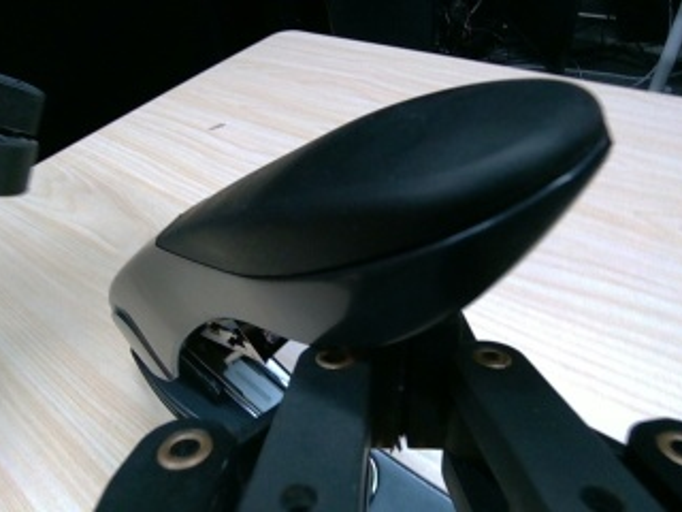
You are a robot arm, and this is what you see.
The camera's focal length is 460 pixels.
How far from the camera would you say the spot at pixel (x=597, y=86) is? Around 40.8 centimetres
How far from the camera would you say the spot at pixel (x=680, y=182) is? Around 30.7 centimetres
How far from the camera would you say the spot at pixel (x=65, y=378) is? Around 25.0 centimetres
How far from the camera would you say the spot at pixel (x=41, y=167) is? Around 41.5 centimetres
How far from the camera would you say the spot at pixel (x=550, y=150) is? Around 5.5 centimetres
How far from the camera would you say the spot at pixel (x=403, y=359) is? Around 8.4 centimetres
